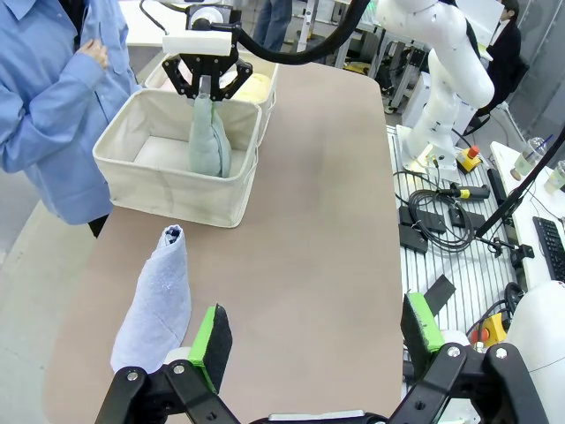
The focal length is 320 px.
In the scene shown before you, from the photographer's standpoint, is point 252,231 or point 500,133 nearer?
point 252,231

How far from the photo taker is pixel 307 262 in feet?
1.937

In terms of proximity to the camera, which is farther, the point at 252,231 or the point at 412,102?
the point at 412,102

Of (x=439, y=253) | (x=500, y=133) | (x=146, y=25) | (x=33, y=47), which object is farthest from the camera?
(x=500, y=133)

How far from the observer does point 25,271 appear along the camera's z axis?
1271 mm

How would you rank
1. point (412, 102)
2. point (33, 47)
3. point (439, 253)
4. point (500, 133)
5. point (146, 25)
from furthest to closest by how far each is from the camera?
point (500, 133) → point (412, 102) → point (146, 25) → point (439, 253) → point (33, 47)

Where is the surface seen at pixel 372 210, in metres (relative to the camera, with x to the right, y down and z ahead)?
(0.199, -0.012, 0.688)

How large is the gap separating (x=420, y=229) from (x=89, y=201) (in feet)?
2.928

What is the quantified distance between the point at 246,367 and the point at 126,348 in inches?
7.36

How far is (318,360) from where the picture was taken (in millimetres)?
486

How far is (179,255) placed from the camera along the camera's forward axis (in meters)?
0.381

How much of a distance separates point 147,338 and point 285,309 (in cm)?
23.4

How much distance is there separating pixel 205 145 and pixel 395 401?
52.6 centimetres

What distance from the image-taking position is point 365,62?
2540 millimetres

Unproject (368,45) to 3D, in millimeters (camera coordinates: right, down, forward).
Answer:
(754, -1478, 2438)

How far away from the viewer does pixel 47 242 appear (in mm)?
1391

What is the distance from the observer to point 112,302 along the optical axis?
48.1cm

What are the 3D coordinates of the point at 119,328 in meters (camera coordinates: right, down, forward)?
(-0.267, 0.185, 0.459)

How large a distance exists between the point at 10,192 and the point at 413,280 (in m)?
2.311

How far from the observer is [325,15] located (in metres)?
3.009

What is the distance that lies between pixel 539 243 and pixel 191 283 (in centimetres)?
107.7

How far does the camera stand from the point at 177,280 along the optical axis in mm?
411

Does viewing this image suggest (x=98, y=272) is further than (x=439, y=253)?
No
